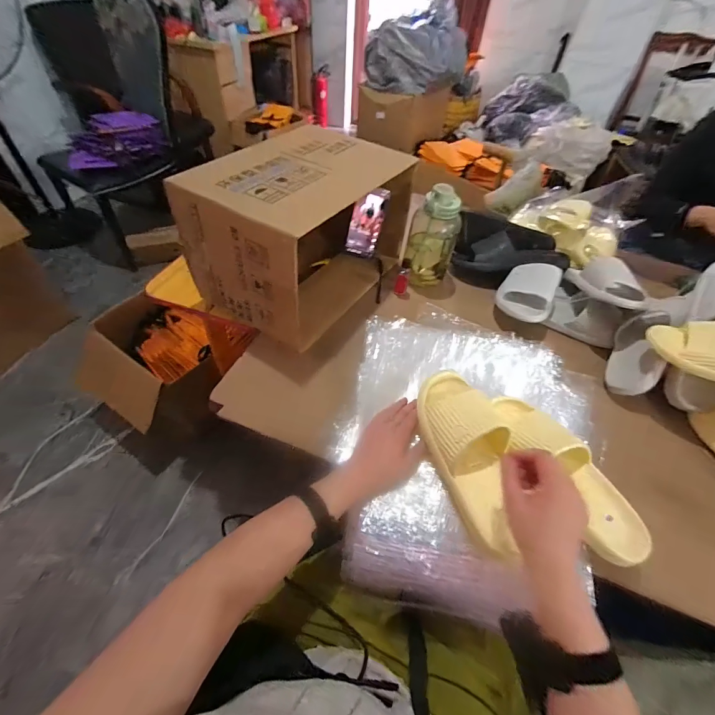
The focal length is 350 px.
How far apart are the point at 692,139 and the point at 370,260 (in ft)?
4.22

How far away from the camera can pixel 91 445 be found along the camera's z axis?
1211mm

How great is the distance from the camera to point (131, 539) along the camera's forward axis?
1103 millimetres

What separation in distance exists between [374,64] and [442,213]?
6.727ft

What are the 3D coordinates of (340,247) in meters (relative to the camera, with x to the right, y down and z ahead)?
(-0.042, -0.267, 0.847)

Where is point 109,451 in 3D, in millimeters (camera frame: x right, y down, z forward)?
(-865, 327, 1219)

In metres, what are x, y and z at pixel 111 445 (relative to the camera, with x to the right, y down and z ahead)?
(-0.867, 0.308, 1.228)

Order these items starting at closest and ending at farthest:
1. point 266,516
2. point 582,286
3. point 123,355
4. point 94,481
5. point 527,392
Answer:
point 266,516 → point 527,392 → point 582,286 → point 94,481 → point 123,355

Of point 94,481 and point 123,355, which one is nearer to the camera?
point 94,481

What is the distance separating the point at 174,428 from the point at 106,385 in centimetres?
39.2

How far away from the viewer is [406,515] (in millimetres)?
483

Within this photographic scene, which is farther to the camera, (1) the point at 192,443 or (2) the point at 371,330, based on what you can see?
(1) the point at 192,443

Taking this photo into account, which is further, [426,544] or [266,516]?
[426,544]

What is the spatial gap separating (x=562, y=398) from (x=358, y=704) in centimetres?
53.0

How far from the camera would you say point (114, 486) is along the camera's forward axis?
46.09 inches

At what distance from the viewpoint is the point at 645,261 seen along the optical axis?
3.457 feet

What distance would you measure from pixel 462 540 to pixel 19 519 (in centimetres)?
134.9

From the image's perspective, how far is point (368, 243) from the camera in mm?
843

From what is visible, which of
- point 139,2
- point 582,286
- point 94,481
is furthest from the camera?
point 139,2

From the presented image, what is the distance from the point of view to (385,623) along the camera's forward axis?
51.9 centimetres

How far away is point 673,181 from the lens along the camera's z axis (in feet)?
4.19

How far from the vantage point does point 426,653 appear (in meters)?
0.49

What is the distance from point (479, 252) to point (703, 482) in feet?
1.97
